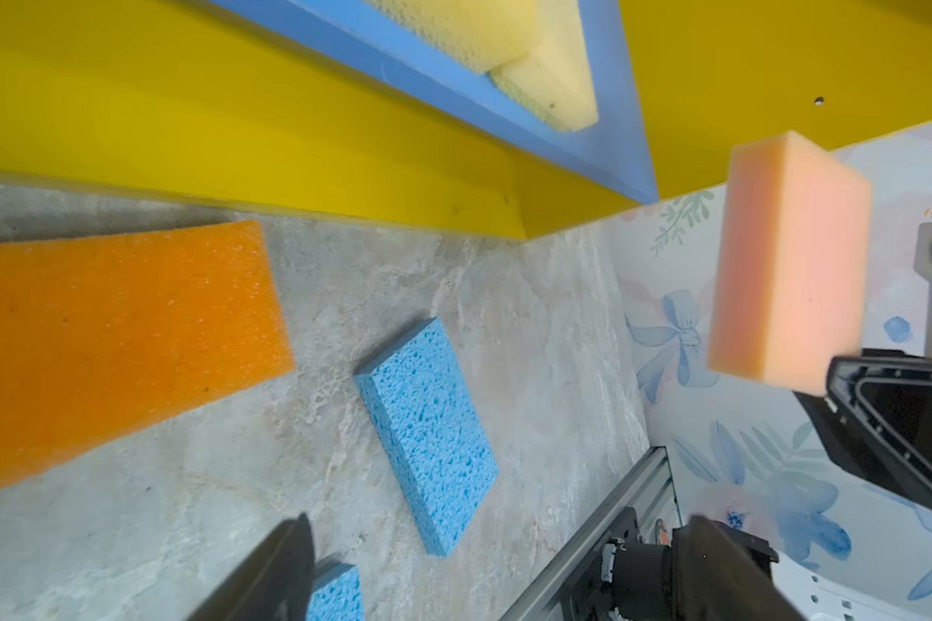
- Applying a synthetic depth-of-field filter focused right near the lens, which would lose more detail, the peach rectangular foam sponge at pixel x=66, y=343 or the blue sponge at pixel x=412, y=385?
a: the blue sponge b: the peach rectangular foam sponge
- a: the blue sponge
- If the blue sponge at pixel x=412, y=385 is tapped gently on its left side as the camera sees it, so it shifts a bit, are the peach rectangular foam sponge at pixel x=66, y=343 and the blue sponge at pixel x=412, y=385 closer together or further apart afterwards?
a: closer together b: further apart
- b: further apart
- If a fog effect that thickens with distance were added to this image, which of the peach rectangular foam sponge at pixel x=66, y=343 or the blue sponge at pixel x=412, y=385 would stay more clearly visible?
a: the peach rectangular foam sponge b: the blue sponge
- a: the peach rectangular foam sponge
